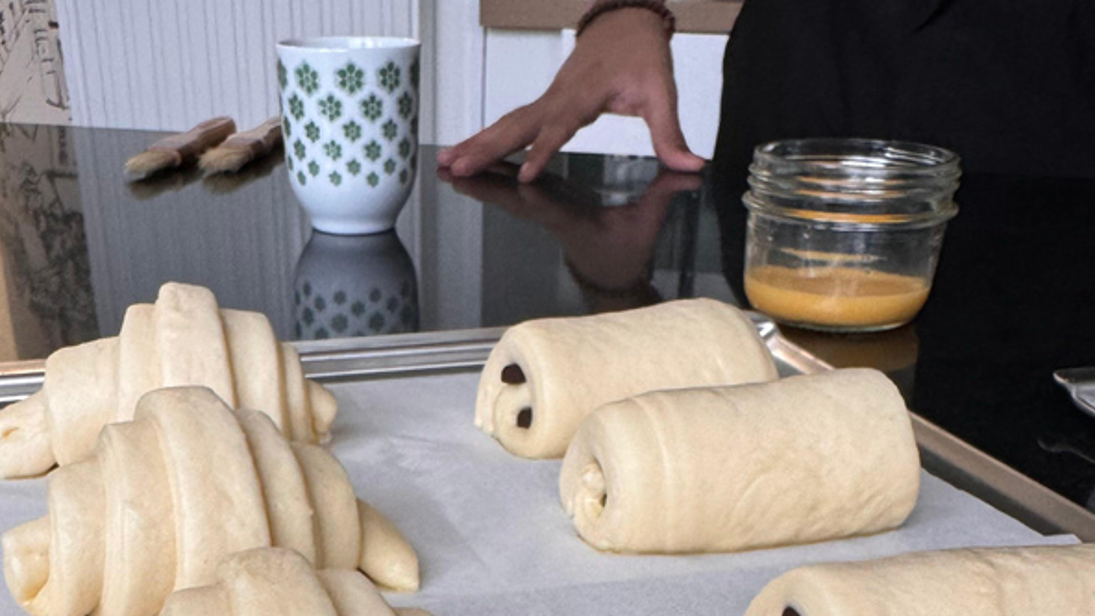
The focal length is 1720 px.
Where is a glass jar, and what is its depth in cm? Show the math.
Position in the image: (846, 230)
Opposite edges: (744, 282), (960, 172)
Apparent size = √((960 - 744)² + (282 - 172)²) = 242 px
Physical size ≈ 9.8 cm
Distance from the camera = focal length · physical size / apparent size = 1720 · 9.8 / 242 = 69.7 cm
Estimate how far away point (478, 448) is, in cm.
63.8
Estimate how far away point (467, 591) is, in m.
0.558
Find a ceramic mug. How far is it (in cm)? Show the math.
Position in the image: (350, 128)
Opposite edges: (344, 37), (356, 234)
Apparent size = √((356 - 344)² + (234 - 37)²) = 197 px
Physical size ≈ 8.8 cm
Distance from the camera = focal length · physical size / apparent size = 1720 · 8.8 / 197 = 76.8 cm
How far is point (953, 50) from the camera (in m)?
0.884
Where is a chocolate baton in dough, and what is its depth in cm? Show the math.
Position in the image: (742, 465)
Opposite edges: (561, 487), (916, 446)
Apparent size = √((916 - 561)² + (487 - 446)²) = 357 px
Physical size ≈ 12.0 cm
Distance from the camera = focal length · physical size / apparent size = 1720 · 12.0 / 357 = 57.8 cm
